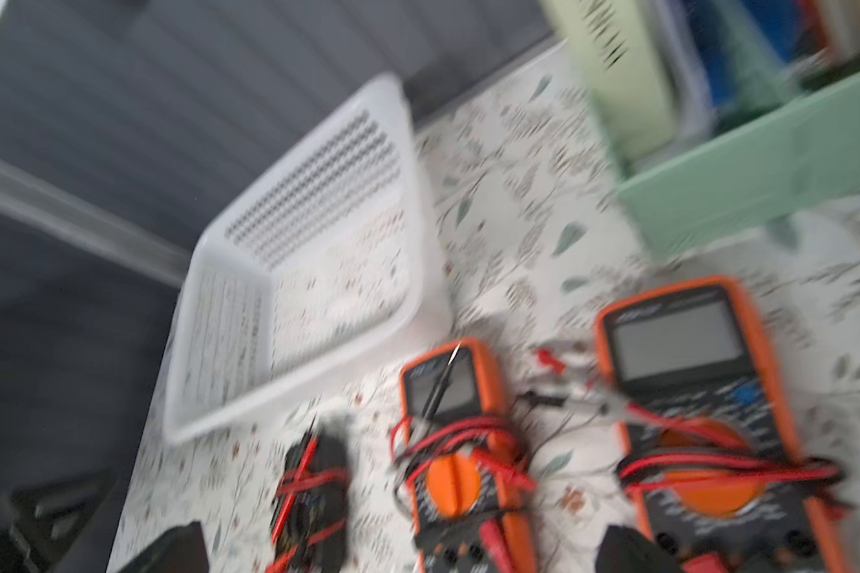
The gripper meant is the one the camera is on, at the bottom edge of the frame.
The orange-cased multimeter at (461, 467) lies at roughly 31.1 cm from the camera.
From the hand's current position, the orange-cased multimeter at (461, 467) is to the right.
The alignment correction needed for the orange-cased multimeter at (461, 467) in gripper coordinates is 3.7 cm to the right and 14.8 cm down.
